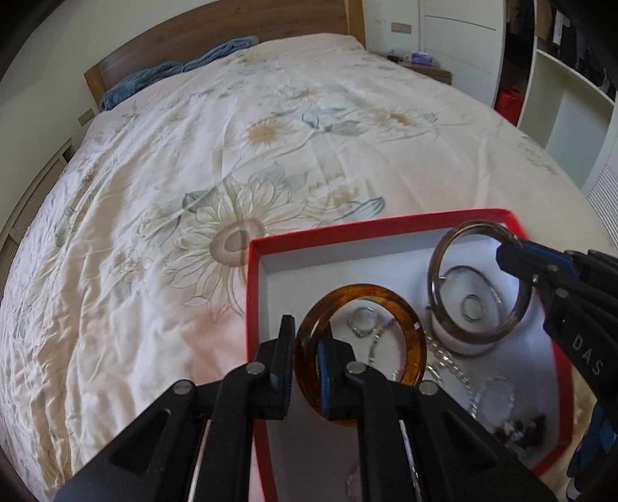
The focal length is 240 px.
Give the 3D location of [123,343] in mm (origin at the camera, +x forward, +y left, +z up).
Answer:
(160, 168, -77)

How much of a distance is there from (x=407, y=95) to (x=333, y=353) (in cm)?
49.7

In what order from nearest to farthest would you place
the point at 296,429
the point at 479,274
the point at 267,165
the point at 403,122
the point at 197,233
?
1. the point at 296,429
2. the point at 479,274
3. the point at 197,233
4. the point at 267,165
5. the point at 403,122

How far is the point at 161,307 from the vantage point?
0.528 ft

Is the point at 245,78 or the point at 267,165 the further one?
the point at 245,78

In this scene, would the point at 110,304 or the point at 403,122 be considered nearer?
the point at 110,304

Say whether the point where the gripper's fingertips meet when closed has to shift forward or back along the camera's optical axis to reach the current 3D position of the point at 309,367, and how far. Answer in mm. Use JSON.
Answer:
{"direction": "back", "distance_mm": 30}

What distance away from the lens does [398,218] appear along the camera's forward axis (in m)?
0.139

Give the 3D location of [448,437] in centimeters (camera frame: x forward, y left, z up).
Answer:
(4.2, -3.9, -4.9)

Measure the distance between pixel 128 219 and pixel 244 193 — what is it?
176mm

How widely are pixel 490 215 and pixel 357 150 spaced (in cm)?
16.0

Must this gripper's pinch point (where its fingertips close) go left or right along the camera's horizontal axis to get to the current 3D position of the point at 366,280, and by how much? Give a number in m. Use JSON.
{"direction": "right", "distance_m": 0.042}

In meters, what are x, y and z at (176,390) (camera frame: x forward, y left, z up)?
(0.062, 0.043, -0.044)

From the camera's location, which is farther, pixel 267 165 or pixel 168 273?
pixel 267 165

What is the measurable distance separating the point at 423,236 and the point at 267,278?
0.375 ft

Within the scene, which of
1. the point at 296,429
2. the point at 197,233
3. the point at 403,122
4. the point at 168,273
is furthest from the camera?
the point at 403,122

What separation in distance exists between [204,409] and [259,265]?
0.096 metres

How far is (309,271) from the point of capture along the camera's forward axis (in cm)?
16.4

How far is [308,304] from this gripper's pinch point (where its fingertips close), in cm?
2.3

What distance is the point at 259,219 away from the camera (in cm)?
20.1

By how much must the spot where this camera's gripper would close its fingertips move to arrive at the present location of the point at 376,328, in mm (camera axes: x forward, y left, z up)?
(11, -45, -9)

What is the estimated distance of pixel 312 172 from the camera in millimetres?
227

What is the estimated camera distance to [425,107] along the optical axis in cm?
31.9

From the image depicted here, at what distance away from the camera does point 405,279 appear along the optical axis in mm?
155

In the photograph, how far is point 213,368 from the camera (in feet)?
0.460

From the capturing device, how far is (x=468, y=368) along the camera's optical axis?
0.119 m

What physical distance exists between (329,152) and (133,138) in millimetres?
572
